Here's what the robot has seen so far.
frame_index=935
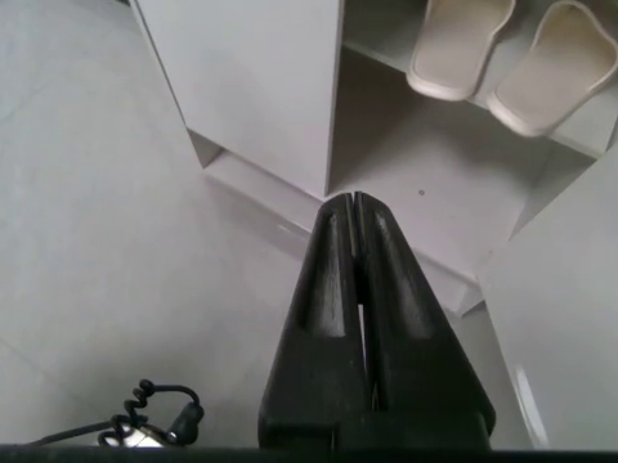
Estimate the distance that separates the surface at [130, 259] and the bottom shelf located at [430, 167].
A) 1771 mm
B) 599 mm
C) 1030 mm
B) 599 mm

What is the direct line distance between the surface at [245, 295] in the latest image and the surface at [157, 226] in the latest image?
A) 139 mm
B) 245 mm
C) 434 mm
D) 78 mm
B) 245 mm

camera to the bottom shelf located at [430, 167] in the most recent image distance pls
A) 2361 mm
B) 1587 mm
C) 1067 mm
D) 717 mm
D) 717 mm

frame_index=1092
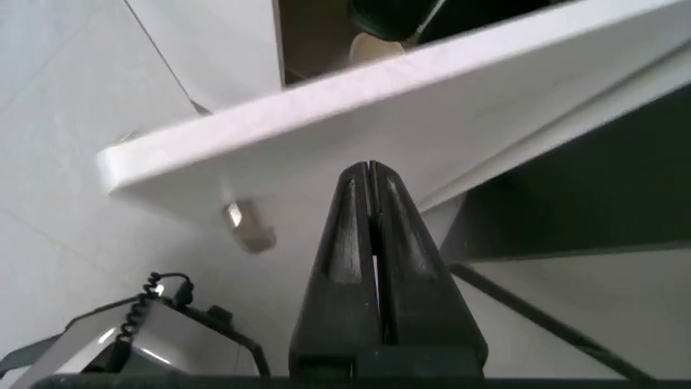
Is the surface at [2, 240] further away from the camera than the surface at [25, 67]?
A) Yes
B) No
B) No

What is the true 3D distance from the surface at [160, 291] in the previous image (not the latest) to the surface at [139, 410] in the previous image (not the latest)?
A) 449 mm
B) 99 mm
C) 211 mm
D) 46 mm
C) 211 mm

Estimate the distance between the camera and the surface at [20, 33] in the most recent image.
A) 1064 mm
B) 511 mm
A) 1064 mm

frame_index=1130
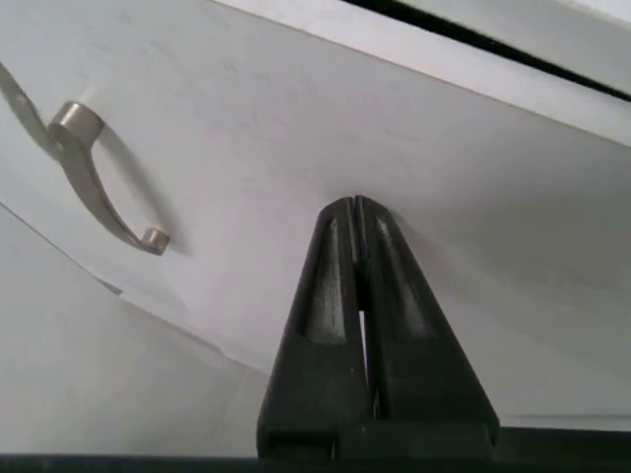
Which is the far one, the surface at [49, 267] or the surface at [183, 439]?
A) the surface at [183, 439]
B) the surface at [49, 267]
B) the surface at [49, 267]

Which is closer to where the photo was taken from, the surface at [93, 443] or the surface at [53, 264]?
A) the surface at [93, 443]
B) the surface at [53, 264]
A) the surface at [93, 443]

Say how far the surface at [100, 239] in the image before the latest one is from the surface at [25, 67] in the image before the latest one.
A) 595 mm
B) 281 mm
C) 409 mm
A) 595 mm

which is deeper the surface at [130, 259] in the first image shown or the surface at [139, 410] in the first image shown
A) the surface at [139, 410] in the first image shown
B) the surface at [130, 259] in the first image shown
B) the surface at [130, 259] in the first image shown

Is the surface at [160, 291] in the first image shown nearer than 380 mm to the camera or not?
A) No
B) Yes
A) No

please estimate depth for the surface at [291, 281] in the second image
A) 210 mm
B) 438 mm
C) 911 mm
C) 911 mm

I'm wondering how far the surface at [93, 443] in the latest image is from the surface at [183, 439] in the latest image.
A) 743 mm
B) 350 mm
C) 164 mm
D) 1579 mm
C) 164 mm

